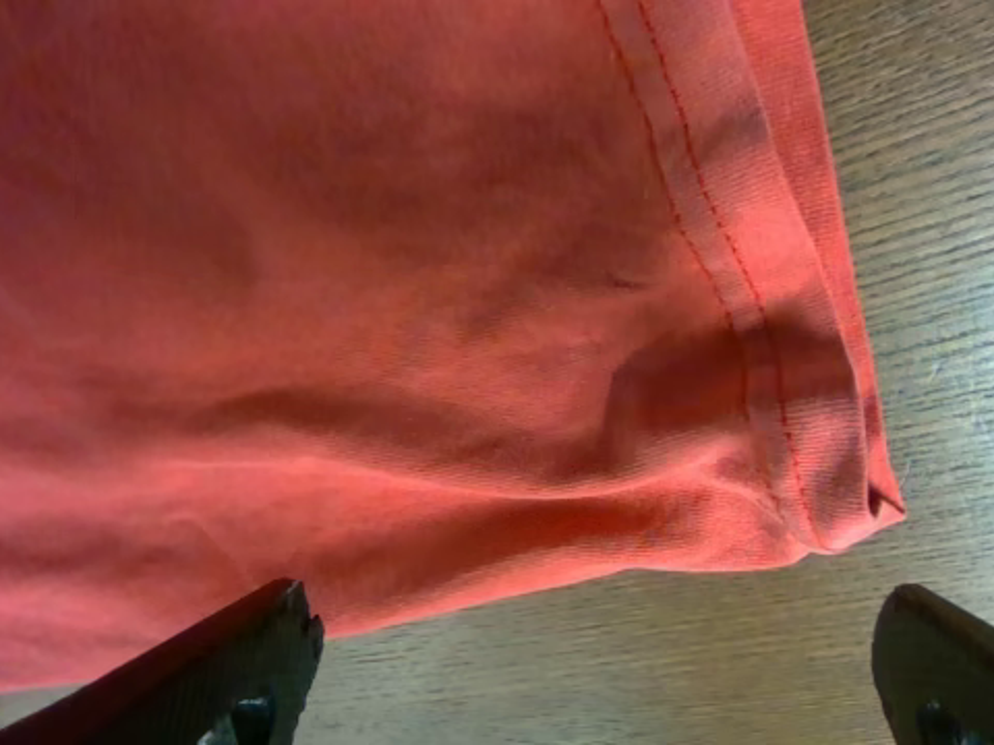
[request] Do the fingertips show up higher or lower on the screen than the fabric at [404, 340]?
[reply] Lower
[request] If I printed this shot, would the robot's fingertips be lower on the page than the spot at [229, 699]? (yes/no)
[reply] No
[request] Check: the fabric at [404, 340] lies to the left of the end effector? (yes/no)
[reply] Yes
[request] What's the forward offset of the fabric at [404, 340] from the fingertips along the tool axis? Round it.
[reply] Approx. 6 centimeters
